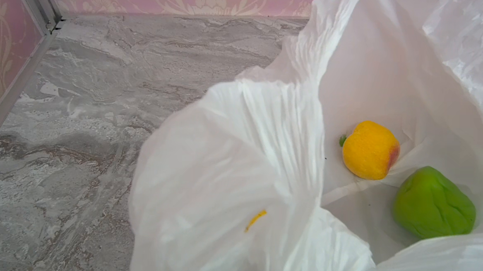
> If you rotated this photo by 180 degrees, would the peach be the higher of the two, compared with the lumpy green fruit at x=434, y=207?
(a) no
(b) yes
(a) no
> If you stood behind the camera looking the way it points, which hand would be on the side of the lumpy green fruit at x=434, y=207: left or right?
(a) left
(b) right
(b) right
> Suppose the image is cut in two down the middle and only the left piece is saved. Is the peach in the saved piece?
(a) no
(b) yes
(a) no
